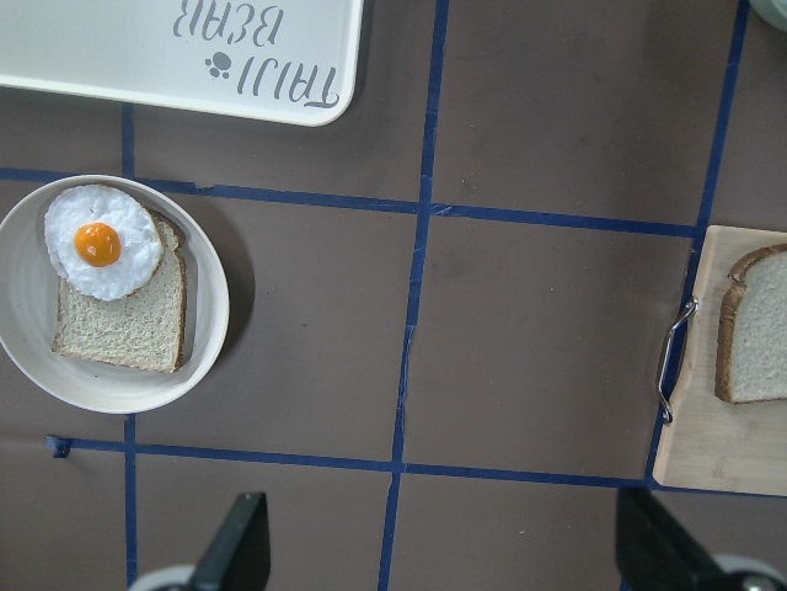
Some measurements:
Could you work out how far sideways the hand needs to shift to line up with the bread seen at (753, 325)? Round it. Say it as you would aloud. Twenty-nine centimetres right
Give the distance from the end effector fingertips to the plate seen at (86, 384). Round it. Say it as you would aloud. Forty-four centimetres
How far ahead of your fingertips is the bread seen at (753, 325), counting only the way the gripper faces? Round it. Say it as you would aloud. Thirty-two centimetres
